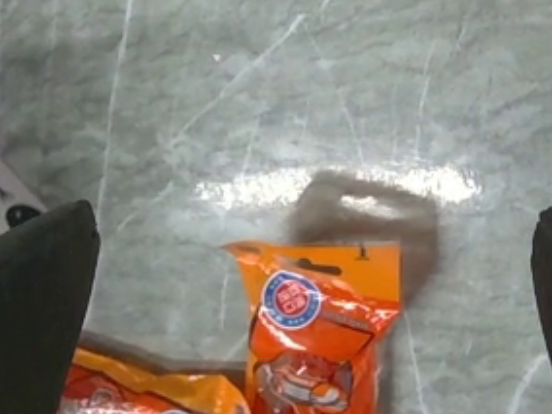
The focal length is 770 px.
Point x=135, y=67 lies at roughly 14.0 inches from the camera.
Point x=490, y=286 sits 12.2 inches from the camera.
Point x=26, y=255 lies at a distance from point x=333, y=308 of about 8.0 inches.
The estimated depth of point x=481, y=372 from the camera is 12.8 inches.
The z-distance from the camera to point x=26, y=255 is 4.8 inches.
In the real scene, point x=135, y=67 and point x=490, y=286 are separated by 7.3 inches, point to point.
